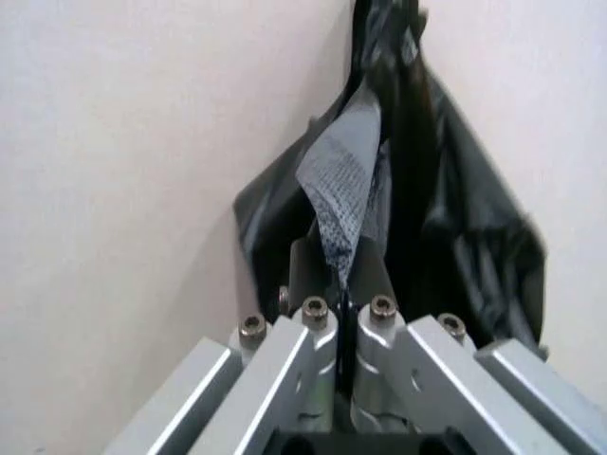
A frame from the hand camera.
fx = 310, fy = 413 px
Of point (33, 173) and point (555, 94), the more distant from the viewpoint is point (555, 94).
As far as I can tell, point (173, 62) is 8 inches from the camera.
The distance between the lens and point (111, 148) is 8 inches.
